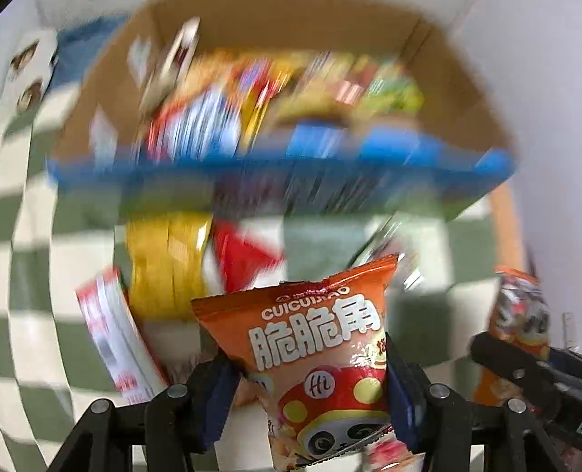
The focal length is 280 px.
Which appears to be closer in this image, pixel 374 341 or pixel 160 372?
pixel 374 341

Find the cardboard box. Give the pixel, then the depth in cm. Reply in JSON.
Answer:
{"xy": [449, 71], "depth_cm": 21.7}

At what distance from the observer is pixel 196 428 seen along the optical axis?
60 millimetres

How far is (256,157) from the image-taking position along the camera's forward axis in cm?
14.1

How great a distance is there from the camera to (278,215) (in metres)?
0.214

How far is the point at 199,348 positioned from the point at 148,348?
41mm

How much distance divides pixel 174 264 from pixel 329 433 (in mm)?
153

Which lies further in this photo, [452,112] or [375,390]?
[452,112]

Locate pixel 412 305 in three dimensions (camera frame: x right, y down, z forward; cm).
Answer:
(9.6, 5.4, 19.9)

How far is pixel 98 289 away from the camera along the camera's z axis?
6.99 inches

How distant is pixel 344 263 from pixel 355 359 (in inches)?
5.06

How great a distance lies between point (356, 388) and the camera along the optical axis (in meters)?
0.081

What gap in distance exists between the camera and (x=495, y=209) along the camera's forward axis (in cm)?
23.8

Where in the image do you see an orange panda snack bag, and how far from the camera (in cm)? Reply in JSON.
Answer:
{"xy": [318, 364], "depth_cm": 8.5}

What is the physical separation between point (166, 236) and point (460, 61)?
0.314 m

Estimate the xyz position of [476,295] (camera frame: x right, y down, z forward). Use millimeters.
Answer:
(168, 51, 206)

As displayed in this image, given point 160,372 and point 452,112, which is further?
point 452,112

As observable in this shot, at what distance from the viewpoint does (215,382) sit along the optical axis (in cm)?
8.1

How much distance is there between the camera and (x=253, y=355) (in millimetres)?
89
